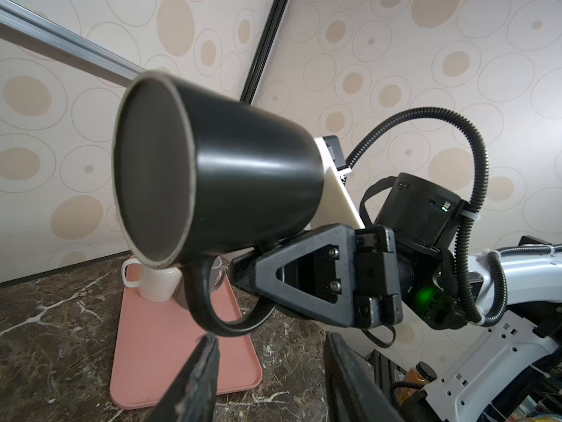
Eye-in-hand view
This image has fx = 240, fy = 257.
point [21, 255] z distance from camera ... 0.452 metres.
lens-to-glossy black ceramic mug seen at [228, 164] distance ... 0.090 metres.
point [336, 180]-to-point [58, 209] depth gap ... 0.278 metres.
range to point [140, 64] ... 0.489 metres.
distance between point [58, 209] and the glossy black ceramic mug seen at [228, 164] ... 0.593 metres.
